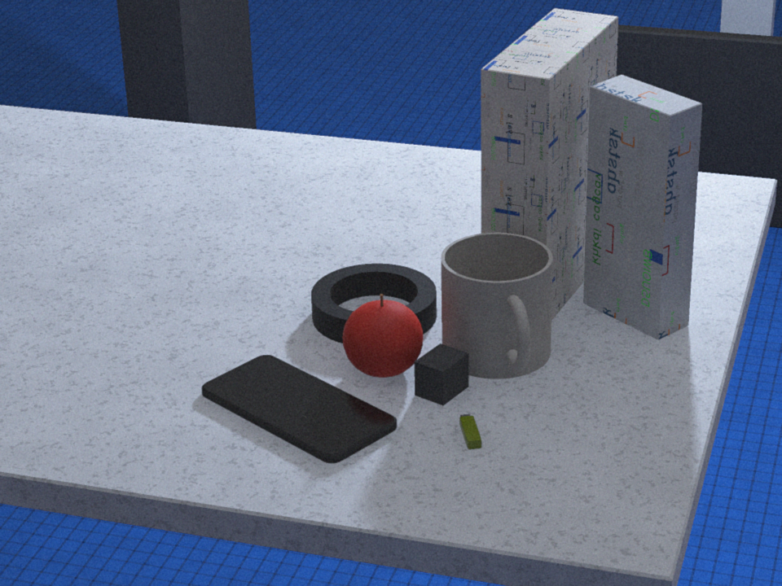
The image puts the block at (x=441, y=374) at a depth of one hundred thirty-nine centimetres.
Of the mug at (x=498, y=309) and the spot at (x=720, y=141), the camera is closer to the mug at (x=498, y=309).
In camera coordinates, the box at (x=544, y=136) has a depth of one hundred forty-three centimetres.
From the look of it, the spot at (x=113, y=132) is one hundred ninety-two centimetres from the camera.
From the viewpoint of this photo, the spot at (x=32, y=152) is one hundred eighty-seven centimetres away.
